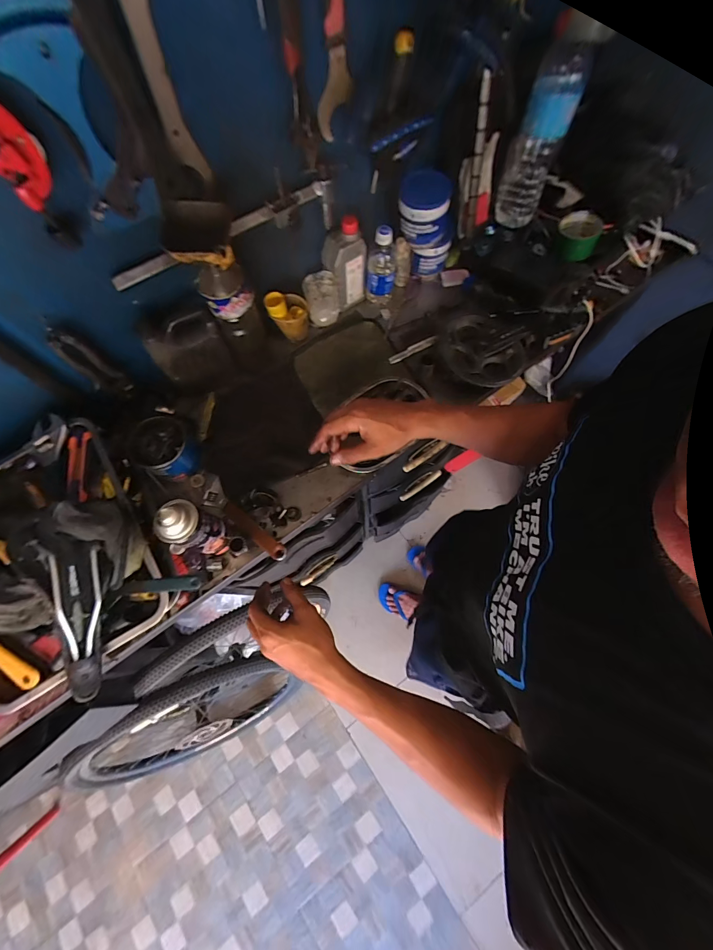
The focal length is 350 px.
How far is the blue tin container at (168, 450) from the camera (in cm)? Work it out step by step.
Endpoints: (126, 447), (199, 447)
Real span ≈ 13.6 cm
Span in pixels = 199 - 126 = 73 px
Depth = focal length * real span / span in pixels = 350 * 13.6 / 73 = 65.2 cm
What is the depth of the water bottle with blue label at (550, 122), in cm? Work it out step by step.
Endpoints: (576, 42), (505, 229)
Real span ≈ 40.0 cm
Span in pixels = sqrt((576 - 505)^2 + (229 - 42)^2) = 200 px
Depth = focal length * real span / span in pixels = 350 * 40.0 / 200 = 70.0 cm
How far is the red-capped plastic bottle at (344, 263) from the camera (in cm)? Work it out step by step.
Endpoints: (352, 215), (341, 310)
Real span ≈ 20.3 cm
Span in pixels = sqrt((352 - 341)^2 + (310 - 215)^2) = 96 px
Depth = focal length * real span / span in pixels = 350 * 20.3 / 96 = 74.0 cm
